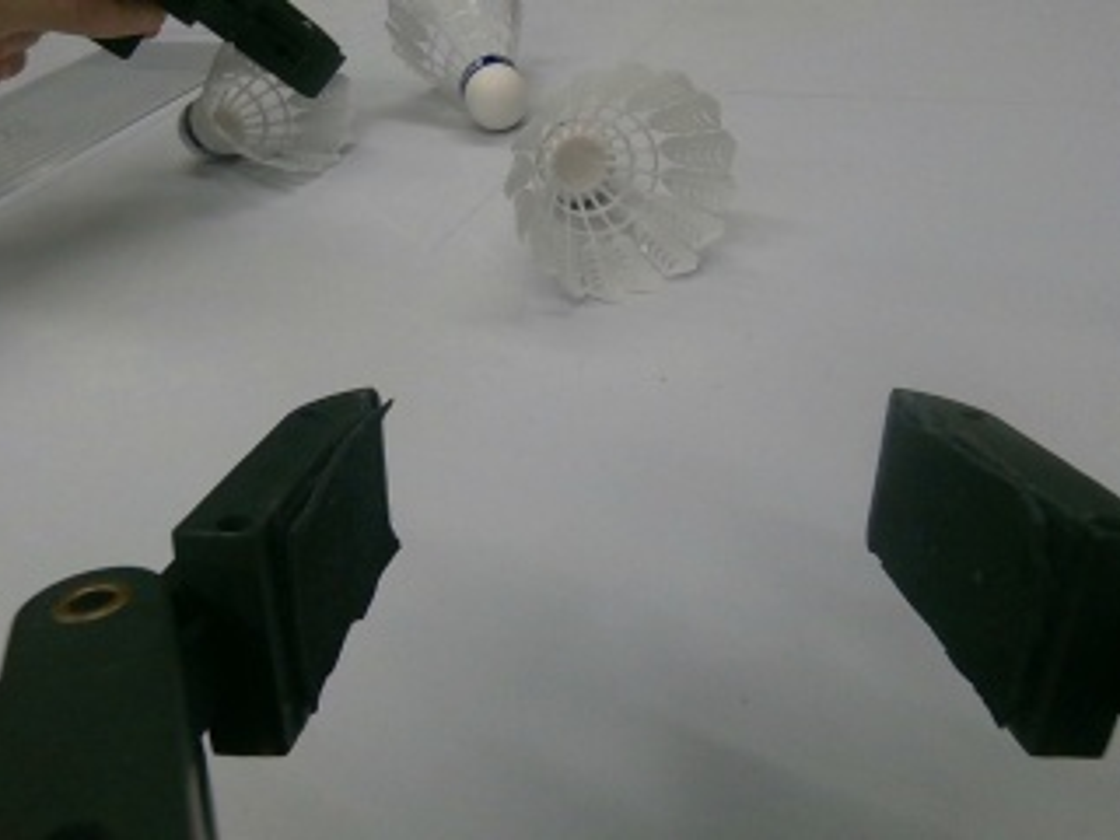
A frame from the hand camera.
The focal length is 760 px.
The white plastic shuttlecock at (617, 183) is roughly 64 millimetres across.
